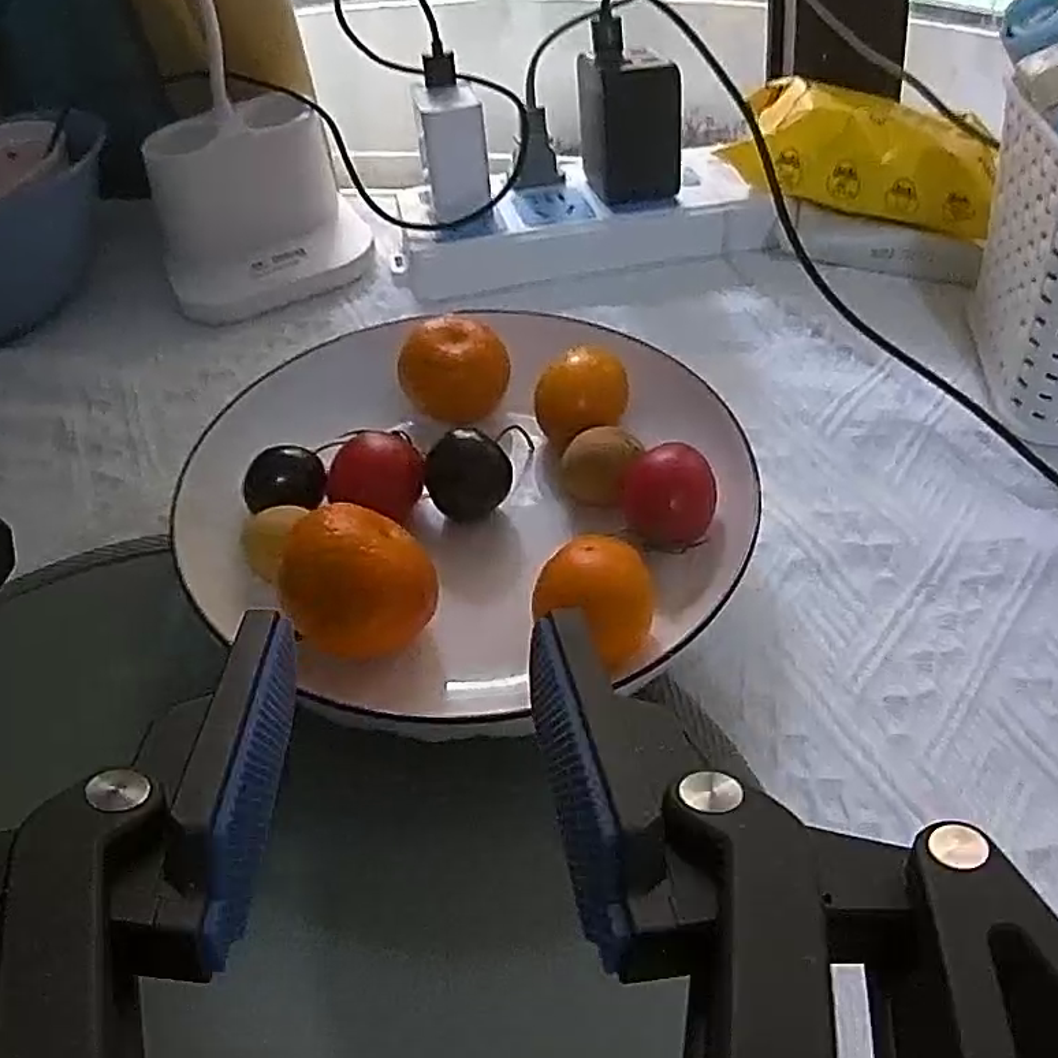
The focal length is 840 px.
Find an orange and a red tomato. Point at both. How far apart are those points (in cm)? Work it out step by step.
Orange: at (357, 581), depth: about 20.9 cm
Red tomato: at (669, 488), depth: about 23.2 cm
Offset across the image: about 9.0 cm
Depth offset = 23.2 - 20.9 = 2.3 cm
Straight-line distance = sqrt(offset across the image^2 + depth offset^2) = sqrt(9.0^2 + 2.3^2) = 9.3 cm
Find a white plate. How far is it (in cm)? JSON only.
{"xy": [464, 674], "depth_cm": 22.0}
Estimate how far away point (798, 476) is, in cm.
26.7
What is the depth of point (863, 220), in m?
0.347
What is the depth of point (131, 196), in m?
0.507
